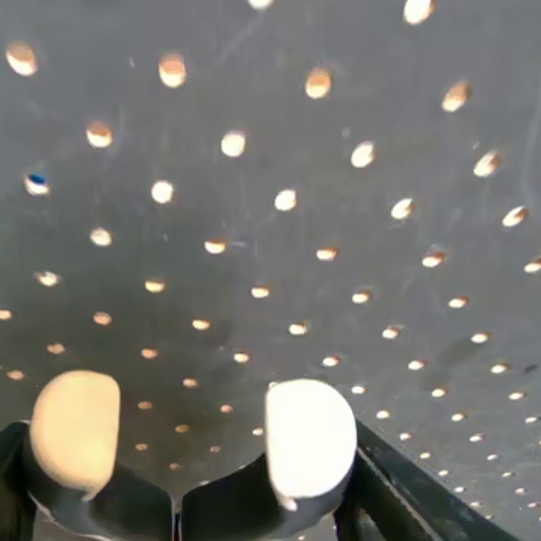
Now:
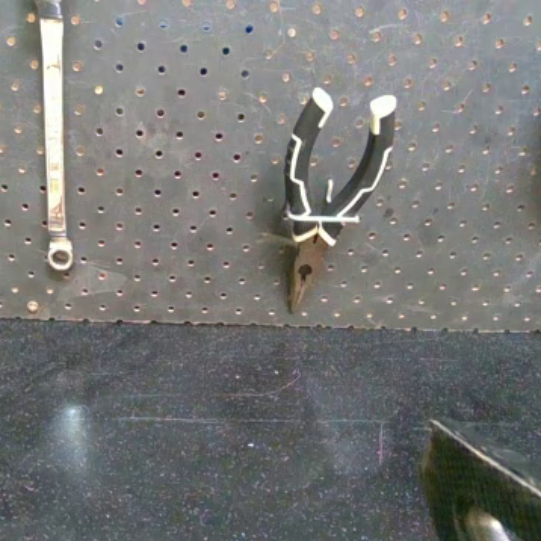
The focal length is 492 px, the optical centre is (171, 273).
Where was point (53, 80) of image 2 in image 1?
out of view
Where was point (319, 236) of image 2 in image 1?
out of view
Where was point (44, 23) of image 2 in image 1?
out of view
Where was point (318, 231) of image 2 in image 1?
out of view
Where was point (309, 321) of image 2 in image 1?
out of view
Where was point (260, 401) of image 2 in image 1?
out of view
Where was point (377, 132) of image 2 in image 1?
out of view
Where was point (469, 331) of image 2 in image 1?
out of view
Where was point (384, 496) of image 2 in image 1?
out of view
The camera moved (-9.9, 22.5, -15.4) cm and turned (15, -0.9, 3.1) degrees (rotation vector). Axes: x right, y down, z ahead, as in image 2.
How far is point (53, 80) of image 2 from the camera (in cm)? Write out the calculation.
In image 1: out of view, so can't triangulate
Depth ≈ 30.1 cm
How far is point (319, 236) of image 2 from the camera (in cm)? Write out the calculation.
In image 1: out of view, so can't triangulate
Depth ≈ 32.6 cm
